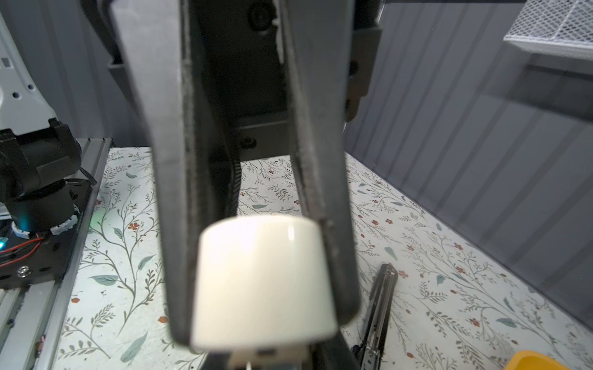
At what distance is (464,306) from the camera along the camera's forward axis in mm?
384

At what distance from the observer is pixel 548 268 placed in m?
0.471

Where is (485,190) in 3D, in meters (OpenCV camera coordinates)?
(0.425, 0.011, 0.540)

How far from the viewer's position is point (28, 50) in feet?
1.348

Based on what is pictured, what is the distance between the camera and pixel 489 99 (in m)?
0.517

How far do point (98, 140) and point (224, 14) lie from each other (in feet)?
2.195

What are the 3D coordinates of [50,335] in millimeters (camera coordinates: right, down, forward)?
(-257, 147, 218)

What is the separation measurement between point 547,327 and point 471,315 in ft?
0.425

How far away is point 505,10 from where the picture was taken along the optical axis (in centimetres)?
48.1

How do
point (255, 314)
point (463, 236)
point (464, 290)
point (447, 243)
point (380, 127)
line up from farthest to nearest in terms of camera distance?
point (380, 127), point (463, 236), point (447, 243), point (464, 290), point (255, 314)

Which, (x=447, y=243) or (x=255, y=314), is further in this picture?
(x=447, y=243)

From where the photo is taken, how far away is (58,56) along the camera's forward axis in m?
0.436

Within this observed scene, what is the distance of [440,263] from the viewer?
45.4 cm

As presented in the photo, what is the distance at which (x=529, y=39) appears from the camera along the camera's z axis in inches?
14.38

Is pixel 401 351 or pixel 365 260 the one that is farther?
pixel 365 260

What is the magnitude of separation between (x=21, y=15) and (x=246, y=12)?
2.146ft

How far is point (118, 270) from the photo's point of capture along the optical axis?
28.7 cm

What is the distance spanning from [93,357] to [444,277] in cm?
51.5

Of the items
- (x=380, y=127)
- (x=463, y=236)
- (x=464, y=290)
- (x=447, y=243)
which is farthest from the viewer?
(x=380, y=127)

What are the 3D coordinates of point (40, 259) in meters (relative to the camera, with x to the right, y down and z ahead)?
(-0.327, 0.089, 0.264)

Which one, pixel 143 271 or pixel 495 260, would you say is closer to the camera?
pixel 143 271

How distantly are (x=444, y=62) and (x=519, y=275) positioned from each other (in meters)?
0.480

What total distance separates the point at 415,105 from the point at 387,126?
0.099m
